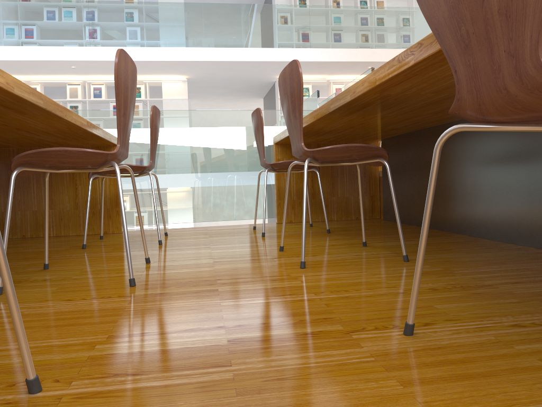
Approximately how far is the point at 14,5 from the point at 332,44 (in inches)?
204

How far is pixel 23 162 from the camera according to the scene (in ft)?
4.52

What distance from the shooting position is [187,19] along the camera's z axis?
25.5ft

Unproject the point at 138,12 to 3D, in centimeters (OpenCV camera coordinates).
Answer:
(-216, -310, 765)

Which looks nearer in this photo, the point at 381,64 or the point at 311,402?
the point at 311,402

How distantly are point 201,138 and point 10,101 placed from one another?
183 centimetres

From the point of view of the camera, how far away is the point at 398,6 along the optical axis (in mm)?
11052

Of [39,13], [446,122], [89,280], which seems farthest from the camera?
[39,13]

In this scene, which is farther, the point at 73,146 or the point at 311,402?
the point at 73,146

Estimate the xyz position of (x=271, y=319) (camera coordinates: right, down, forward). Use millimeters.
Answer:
(2, 241, 972)

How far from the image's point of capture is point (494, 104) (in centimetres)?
65

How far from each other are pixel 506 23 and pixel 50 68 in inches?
335

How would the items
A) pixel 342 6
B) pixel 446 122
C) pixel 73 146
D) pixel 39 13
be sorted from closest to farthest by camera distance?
1. pixel 446 122
2. pixel 73 146
3. pixel 39 13
4. pixel 342 6

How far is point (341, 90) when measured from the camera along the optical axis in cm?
421

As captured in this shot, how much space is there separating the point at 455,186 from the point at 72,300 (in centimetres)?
184

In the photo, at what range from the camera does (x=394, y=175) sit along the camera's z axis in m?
3.05

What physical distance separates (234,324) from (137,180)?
2352mm

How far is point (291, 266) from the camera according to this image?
62.1 inches

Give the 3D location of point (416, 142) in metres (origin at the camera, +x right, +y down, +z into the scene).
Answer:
(0.84, -0.35, 2.72)

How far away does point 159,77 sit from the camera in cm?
874

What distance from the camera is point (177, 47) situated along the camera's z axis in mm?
7652

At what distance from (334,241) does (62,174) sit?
5.85ft

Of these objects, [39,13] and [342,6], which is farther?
[342,6]
